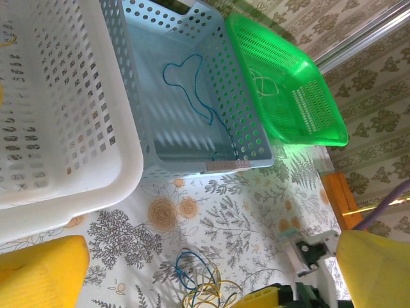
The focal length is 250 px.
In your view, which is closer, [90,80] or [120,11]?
[90,80]

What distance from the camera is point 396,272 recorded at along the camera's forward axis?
65 mm

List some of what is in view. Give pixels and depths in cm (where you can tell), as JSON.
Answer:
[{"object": "pale cord", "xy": [261, 83]}, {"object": "dark blue cord", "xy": [191, 83]}, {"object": "green plastic basket", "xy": [307, 95], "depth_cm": 68.2}]

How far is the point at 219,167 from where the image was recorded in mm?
286

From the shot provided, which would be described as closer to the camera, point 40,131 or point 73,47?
point 73,47

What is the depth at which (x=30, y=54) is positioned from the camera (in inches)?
10.75

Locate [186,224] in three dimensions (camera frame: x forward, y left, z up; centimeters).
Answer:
(32.7, 2.7, -9.2)

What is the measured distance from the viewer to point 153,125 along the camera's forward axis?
13.87 inches

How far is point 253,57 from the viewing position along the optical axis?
0.576 m

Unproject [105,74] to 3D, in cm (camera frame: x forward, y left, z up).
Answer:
(21.0, 8.6, 6.8)

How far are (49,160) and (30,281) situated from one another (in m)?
0.217

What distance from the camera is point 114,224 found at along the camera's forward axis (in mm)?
268

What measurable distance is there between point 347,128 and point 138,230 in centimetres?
73.6

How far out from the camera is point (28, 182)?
0.232 meters

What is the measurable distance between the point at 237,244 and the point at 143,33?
0.368 metres

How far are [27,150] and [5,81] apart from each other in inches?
3.03

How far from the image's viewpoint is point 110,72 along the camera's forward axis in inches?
8.33

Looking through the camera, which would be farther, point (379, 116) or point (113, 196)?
point (379, 116)
